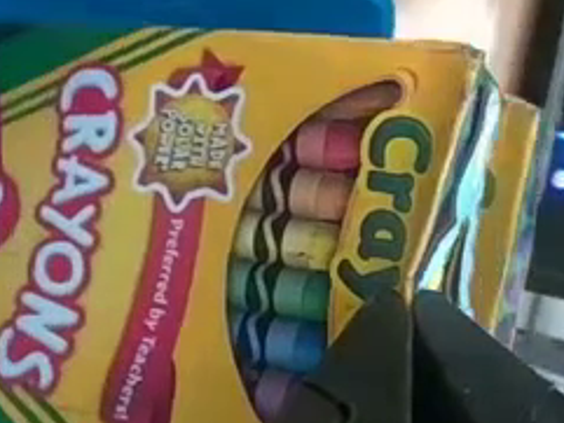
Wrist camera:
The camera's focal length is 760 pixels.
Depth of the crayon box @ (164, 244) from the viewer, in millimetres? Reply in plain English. From the lens, the crayon box @ (164, 244) is about 120 mm away.
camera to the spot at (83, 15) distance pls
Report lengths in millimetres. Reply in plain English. The spot at (83, 15) appears at a camera distance of 159 mm.
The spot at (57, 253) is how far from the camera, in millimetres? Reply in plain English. The spot at (57, 253) lies at roughly 128 mm from the camera.
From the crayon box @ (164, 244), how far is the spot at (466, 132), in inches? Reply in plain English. From the crayon box @ (164, 244) to the spot at (466, 132) it is 1.9 in.
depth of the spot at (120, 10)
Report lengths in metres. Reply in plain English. The spot at (120, 10) appears at a camera distance of 0.154 m.
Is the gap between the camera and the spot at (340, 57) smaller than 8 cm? No.
